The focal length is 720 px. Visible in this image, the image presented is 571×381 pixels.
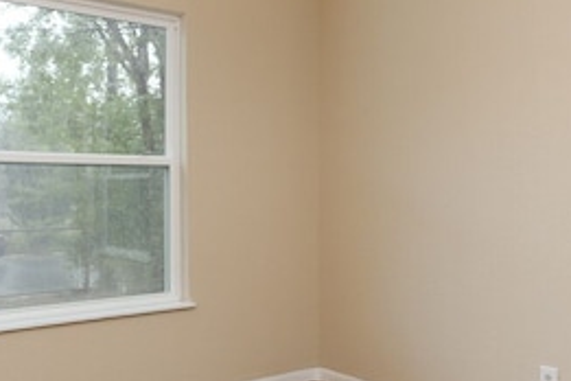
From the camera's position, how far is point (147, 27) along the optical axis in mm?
4003

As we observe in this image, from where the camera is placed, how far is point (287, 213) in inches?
172

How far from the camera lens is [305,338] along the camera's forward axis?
4.43m

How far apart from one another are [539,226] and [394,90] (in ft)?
3.93

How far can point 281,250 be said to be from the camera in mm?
4333

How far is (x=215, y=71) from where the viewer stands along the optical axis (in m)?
4.08

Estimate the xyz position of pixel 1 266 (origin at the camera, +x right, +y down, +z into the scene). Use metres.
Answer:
(-1.27, 0.35, 3.62)

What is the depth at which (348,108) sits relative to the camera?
167 inches

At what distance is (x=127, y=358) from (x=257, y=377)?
77 cm

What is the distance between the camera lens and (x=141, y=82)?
3975 mm

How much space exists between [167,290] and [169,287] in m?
0.02

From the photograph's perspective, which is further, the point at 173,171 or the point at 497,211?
the point at 173,171

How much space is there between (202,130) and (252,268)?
823 mm

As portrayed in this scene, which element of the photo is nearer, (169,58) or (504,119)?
(504,119)

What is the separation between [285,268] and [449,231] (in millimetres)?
1160

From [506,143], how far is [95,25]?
6.94 ft

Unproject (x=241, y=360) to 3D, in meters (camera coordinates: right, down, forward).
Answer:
(-0.23, 0.96, 4.17)

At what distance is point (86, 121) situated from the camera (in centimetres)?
383

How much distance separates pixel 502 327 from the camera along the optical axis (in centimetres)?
326

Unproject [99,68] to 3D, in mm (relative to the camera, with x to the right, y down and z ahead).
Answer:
(-890, -598, 3873)

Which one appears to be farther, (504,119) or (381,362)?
(381,362)
